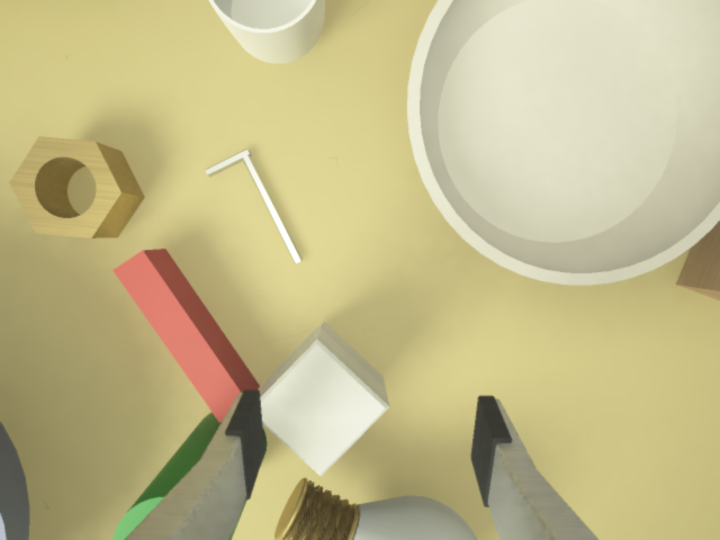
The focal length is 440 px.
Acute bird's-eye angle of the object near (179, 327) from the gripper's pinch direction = 56°
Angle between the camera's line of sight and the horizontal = 85°
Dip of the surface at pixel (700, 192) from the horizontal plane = 67°
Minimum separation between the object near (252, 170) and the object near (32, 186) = 3.0 cm
